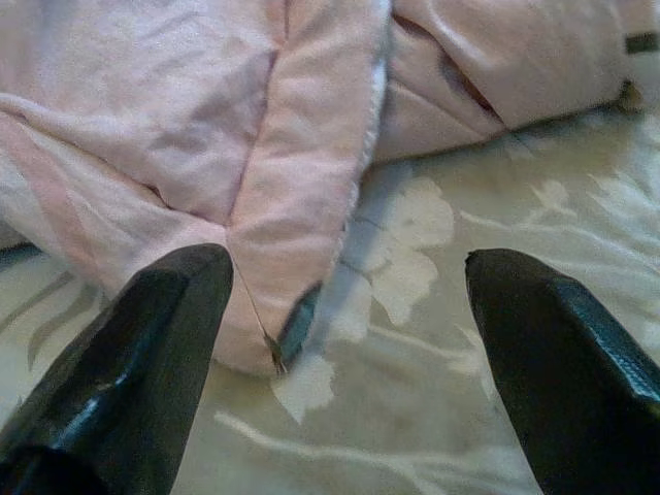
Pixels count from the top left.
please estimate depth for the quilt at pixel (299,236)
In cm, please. 16.3
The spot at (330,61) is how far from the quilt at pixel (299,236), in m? 0.076
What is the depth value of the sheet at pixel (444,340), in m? 0.189
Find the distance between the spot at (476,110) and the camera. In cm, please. 21.3
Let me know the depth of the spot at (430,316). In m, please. 0.193
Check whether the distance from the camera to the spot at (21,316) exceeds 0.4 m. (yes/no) no
